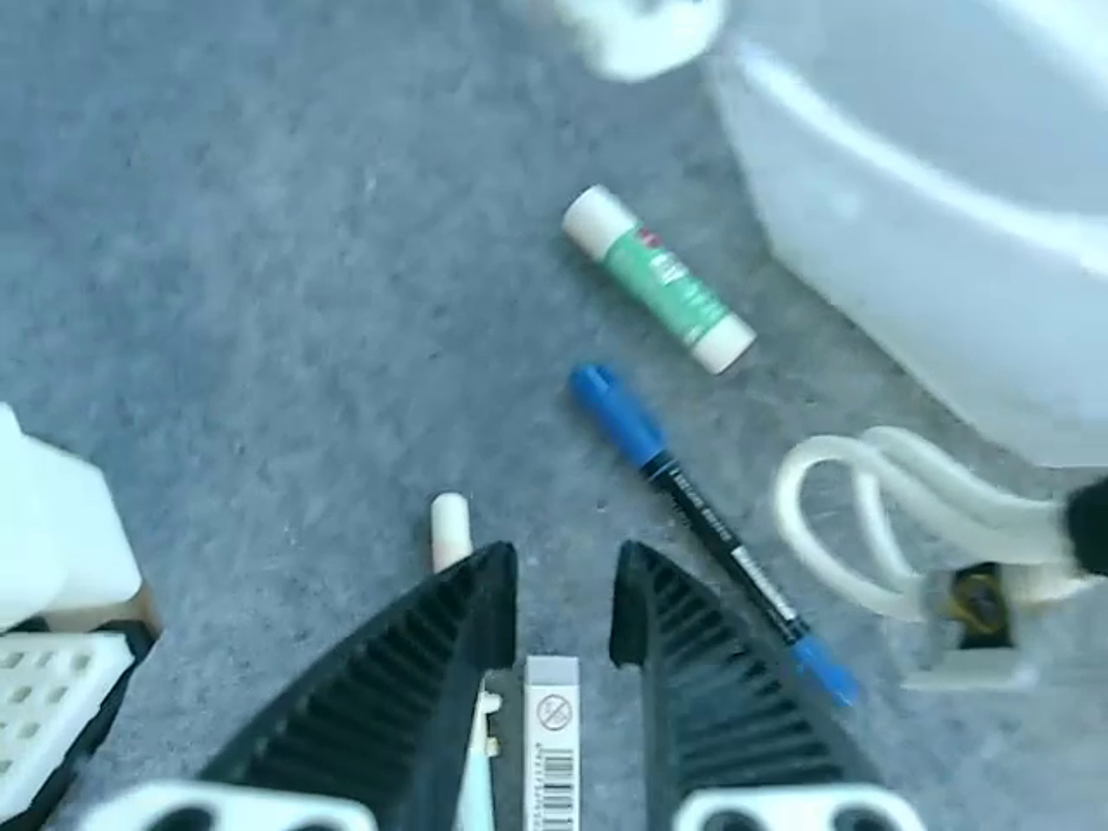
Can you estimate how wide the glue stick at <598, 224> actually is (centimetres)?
2.0cm
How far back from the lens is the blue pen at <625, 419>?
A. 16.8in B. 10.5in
B
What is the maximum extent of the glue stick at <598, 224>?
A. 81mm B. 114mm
A
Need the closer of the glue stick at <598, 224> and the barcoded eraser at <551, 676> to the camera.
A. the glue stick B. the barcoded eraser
B
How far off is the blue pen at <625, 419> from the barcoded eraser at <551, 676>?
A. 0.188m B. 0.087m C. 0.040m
B
